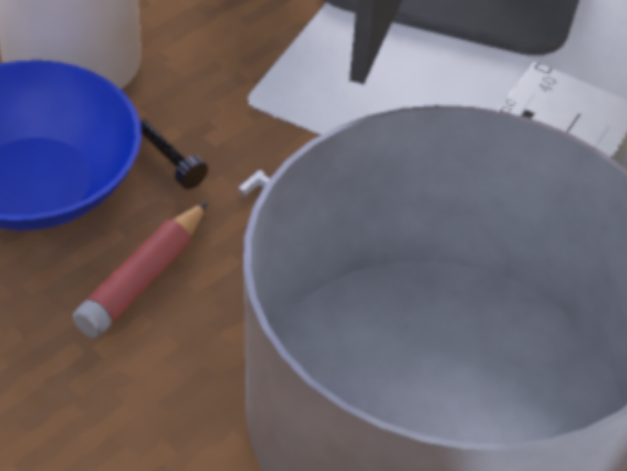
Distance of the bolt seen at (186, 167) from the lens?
About 0.778 meters

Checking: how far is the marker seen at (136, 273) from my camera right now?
About 0.726 meters

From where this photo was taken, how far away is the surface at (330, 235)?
About 0.718 meters

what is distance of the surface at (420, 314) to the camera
About 0.734 meters

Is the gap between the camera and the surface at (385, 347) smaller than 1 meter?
Yes

